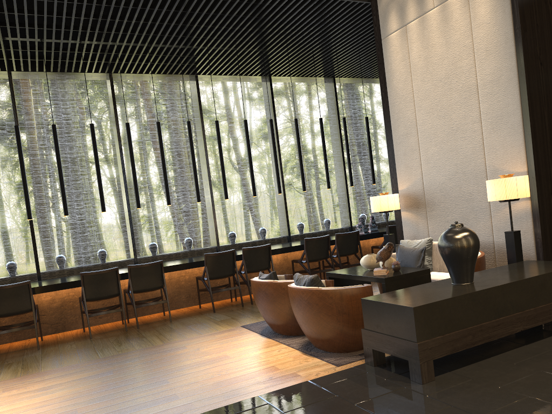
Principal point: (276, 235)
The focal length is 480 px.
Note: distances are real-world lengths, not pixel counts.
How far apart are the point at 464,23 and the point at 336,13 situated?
2098 mm

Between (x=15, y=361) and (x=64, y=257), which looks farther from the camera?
(x=64, y=257)

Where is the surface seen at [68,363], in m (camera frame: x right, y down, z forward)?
(-2.11, 1.30, 4.84)

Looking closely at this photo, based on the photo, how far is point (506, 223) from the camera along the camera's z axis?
504 centimetres

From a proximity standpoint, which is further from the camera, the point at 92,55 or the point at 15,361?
the point at 92,55

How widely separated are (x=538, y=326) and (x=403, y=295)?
4.69ft

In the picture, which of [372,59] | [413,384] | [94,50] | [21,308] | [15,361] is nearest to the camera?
[413,384]

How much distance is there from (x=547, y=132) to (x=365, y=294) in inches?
102

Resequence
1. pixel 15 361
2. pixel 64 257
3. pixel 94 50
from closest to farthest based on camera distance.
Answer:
pixel 15 361 < pixel 94 50 < pixel 64 257

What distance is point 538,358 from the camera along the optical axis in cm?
336

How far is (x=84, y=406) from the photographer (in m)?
3.56

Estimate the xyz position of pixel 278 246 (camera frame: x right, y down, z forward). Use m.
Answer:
(0.04, 0.19, 8.08)

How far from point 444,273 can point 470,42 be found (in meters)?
2.53

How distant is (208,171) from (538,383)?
679 centimetres

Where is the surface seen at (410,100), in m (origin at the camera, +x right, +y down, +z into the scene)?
(1.71, -1.71, 6.06)

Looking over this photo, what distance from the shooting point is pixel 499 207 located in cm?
509

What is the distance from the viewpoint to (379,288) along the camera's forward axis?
19.2 ft

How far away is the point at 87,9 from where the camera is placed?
243 inches

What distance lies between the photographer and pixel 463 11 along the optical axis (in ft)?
17.0

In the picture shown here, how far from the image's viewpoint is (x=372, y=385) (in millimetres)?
3253

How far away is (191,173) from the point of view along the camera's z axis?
8.66 metres

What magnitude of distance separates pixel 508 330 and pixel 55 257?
6689 mm

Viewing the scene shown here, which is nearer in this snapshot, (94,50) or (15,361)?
(15,361)
